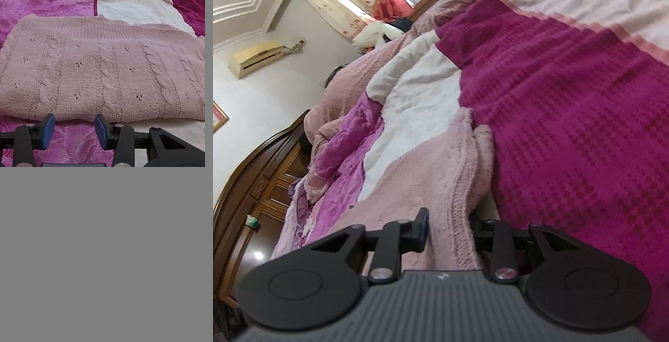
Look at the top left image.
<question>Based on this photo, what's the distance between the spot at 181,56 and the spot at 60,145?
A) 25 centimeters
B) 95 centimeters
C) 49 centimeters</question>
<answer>A) 25 centimeters</answer>
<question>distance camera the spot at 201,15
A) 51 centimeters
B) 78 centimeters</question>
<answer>A) 51 centimeters</answer>
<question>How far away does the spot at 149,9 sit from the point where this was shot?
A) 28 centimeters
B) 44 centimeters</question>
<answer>B) 44 centimeters</answer>
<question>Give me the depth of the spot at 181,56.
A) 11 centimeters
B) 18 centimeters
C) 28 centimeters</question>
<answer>C) 28 centimeters</answer>
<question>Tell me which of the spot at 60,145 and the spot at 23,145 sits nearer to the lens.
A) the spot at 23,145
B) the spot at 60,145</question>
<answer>A) the spot at 23,145</answer>
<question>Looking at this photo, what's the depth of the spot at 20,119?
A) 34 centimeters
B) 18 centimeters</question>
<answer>B) 18 centimeters</answer>
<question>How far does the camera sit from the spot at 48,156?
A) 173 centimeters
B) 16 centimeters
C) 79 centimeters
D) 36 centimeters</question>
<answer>B) 16 centimeters</answer>
